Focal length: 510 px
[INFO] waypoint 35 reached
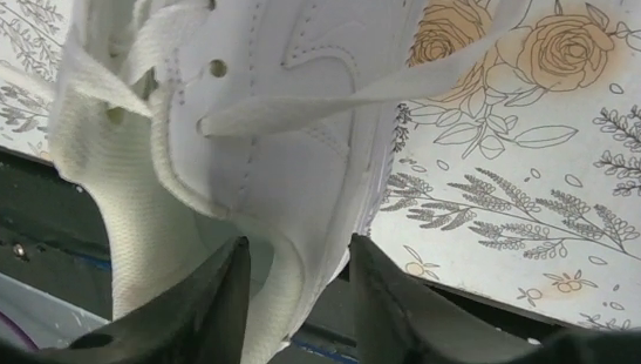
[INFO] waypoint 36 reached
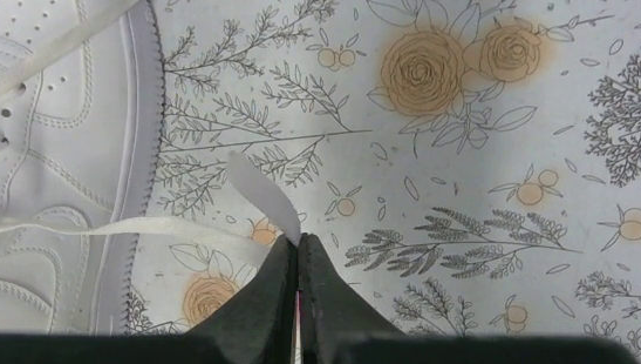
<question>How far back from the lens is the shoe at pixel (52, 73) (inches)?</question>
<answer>Approx. 9 inches</answer>
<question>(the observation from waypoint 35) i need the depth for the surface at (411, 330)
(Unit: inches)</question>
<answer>Approx. 3 inches</answer>
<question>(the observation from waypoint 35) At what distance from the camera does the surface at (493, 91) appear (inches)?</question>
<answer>Approx. 7 inches</answer>
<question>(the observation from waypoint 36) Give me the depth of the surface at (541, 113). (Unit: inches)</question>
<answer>Approx. 9 inches</answer>
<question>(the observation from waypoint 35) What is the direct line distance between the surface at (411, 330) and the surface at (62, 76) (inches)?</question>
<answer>Approx. 3 inches</answer>
